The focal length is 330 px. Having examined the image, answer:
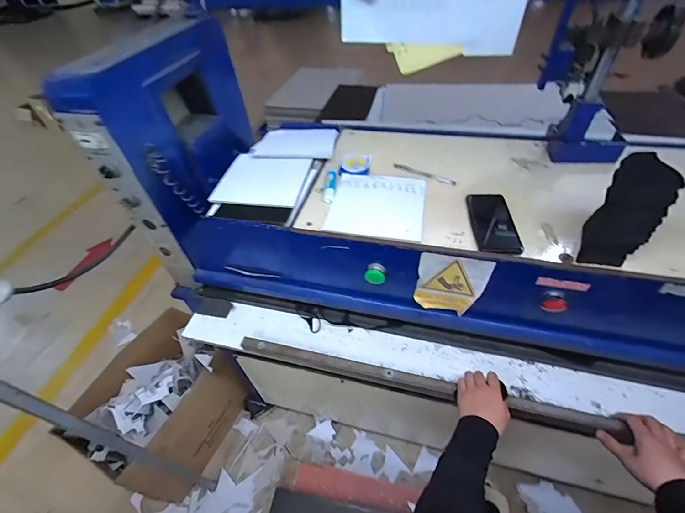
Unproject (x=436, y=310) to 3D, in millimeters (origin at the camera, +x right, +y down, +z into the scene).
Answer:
(203, 116, 706)

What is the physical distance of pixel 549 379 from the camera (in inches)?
27.00

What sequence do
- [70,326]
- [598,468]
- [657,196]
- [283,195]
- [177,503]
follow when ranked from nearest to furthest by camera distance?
[657,196] → [283,195] → [598,468] → [177,503] → [70,326]

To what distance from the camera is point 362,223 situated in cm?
64.9

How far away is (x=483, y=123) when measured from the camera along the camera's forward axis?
5.304ft

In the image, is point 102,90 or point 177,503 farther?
point 177,503

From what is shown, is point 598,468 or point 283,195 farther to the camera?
point 598,468

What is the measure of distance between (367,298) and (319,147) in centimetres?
46.0

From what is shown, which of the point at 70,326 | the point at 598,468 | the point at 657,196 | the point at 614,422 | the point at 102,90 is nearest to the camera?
the point at 657,196

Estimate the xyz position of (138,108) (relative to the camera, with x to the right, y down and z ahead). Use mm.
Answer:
(-389, -282, 621)

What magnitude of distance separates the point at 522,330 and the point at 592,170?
39.1 cm

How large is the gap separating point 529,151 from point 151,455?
1525mm

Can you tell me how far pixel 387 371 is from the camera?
69.5 cm

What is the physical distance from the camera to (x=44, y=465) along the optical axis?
56.32 inches

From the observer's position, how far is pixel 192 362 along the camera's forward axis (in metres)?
1.326

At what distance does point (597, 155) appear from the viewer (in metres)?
0.715

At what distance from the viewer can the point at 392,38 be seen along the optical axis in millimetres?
758

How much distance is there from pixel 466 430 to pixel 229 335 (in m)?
0.564

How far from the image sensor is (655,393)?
653mm

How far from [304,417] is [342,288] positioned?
1061 millimetres

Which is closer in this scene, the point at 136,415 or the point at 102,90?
the point at 102,90

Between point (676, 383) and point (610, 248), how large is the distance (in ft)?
1.232

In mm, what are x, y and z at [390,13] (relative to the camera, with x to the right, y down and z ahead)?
(102, -515, 690)
